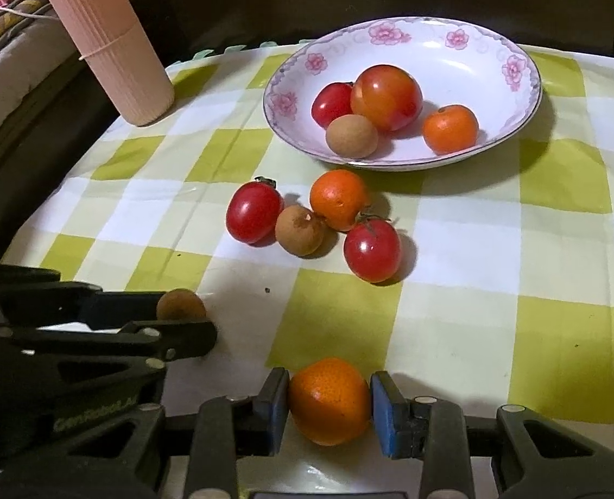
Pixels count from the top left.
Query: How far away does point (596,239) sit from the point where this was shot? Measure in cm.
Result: 17.1 cm
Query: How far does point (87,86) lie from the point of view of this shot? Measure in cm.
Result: 38.8 cm
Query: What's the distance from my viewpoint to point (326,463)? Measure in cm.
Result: 15.3 cm
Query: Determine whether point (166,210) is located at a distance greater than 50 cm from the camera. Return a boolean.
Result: false
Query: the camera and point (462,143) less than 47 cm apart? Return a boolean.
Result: true
